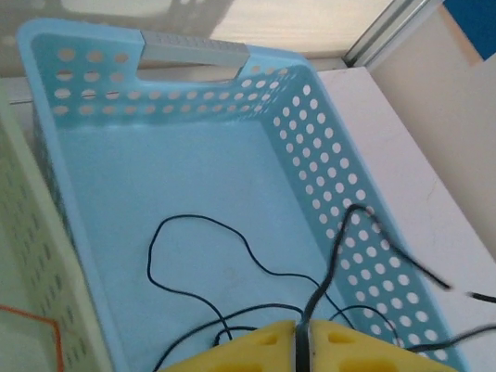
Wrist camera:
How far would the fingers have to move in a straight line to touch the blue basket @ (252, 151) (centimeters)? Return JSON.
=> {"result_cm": 26.2}
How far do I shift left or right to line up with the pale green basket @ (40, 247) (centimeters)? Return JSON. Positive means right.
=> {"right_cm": -12.0}
